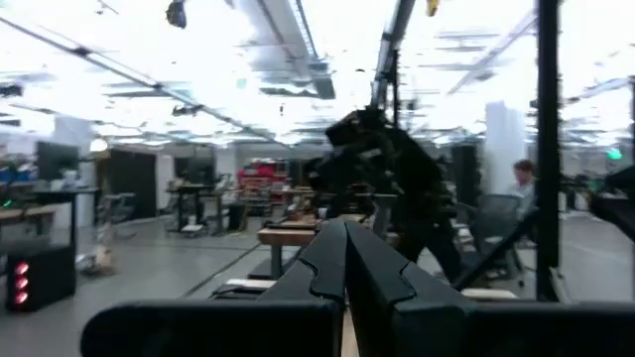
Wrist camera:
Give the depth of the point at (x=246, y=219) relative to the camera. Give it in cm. about 595.9cm
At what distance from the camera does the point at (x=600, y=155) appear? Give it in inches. about 184.4in
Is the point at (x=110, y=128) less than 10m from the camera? yes
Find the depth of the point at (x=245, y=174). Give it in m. about 5.637m
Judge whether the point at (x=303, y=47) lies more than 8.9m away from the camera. no
